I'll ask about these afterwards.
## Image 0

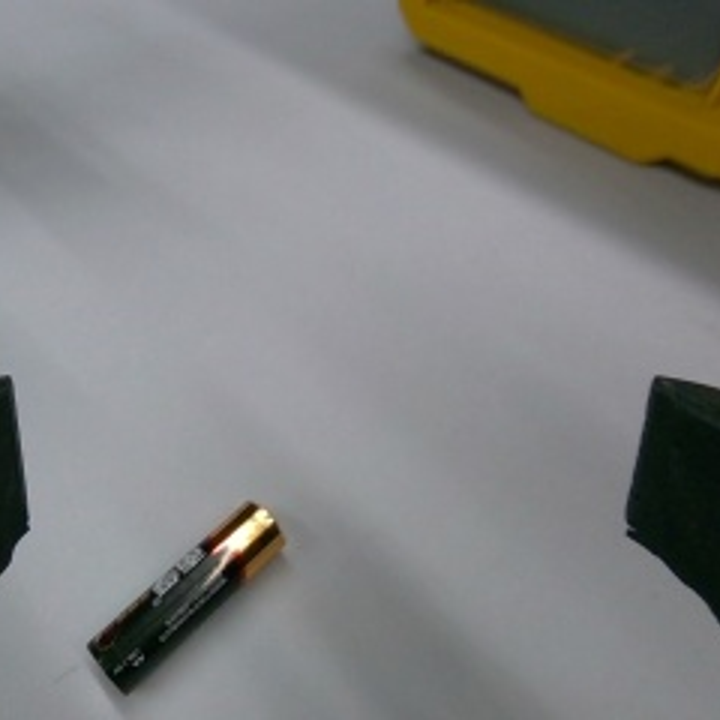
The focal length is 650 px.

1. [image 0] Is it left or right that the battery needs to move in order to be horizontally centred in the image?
right
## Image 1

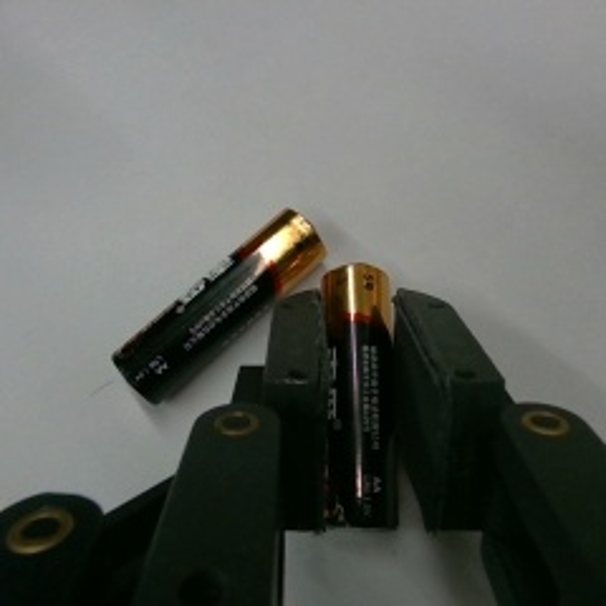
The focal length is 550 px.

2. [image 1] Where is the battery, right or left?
left
